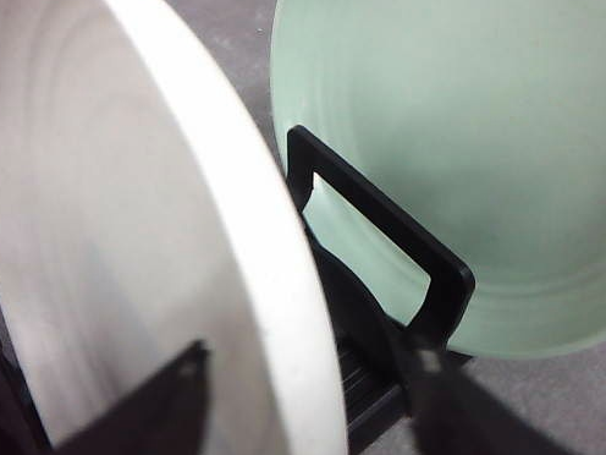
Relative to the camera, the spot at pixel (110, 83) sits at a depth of 16.3 cm.
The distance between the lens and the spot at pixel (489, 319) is 22.8 cm.
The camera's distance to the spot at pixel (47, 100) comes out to 19.6 cm.
